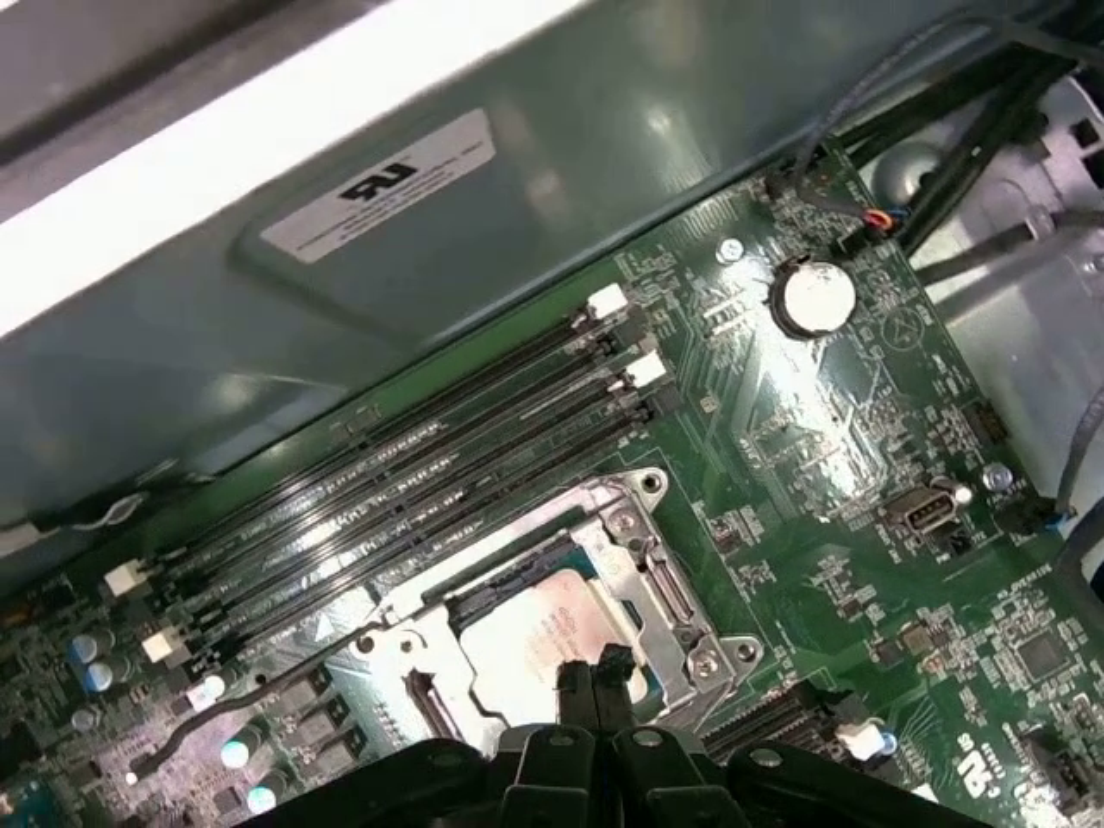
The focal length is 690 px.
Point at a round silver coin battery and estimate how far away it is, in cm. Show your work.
Location: (811, 294)
Edges: (775, 319), (852, 281)
Apparent size = √((852 - 775)² + (319 - 281)²) = 86 px
Physical size ≈ 2.3 cm
Distance = focal length × physical size / apparent size = 690 × 2.3 / 86 = 18.5 cm
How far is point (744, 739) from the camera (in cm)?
19.4
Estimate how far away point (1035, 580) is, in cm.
19.9
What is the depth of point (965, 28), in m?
0.173
